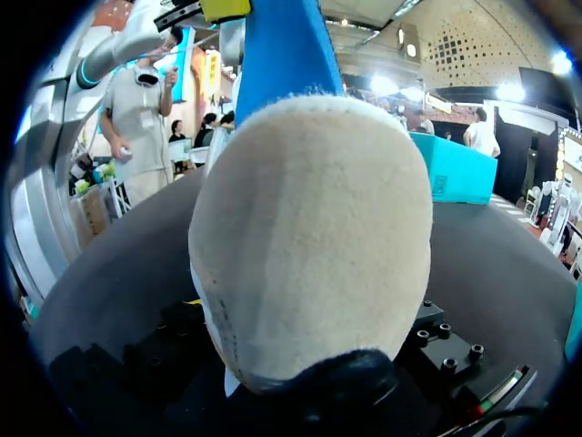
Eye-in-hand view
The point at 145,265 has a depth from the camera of 6.2 in.
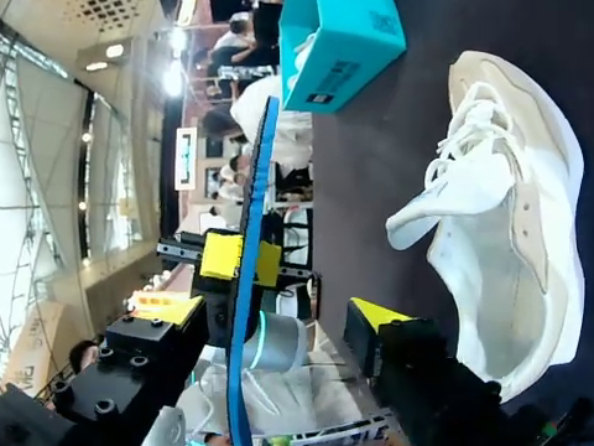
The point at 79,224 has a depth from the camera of 162.1 in.
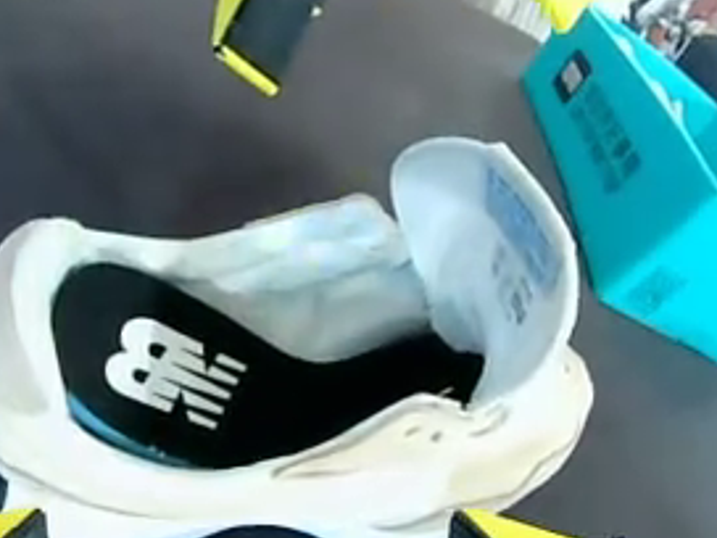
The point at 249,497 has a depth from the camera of 5.4 in.
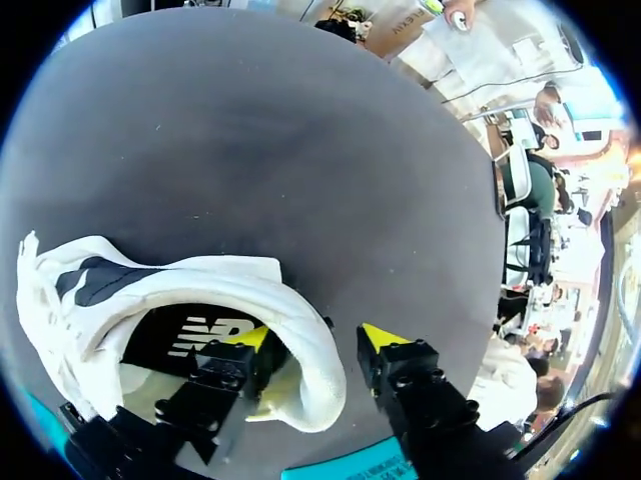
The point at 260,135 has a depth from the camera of 6.4 in.
